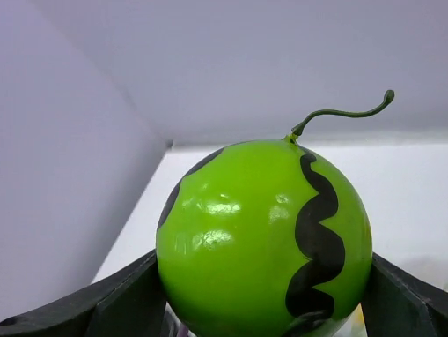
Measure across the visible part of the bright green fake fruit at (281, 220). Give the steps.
Actual size ~ 7.2 cm
Edges: (165, 206), (371, 232)
Size in the image = sqrt((371 - 165)**2 + (232 - 206)**2) = 208 px
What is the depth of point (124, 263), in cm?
78.2
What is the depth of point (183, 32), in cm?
62.5
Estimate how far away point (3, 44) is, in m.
0.660
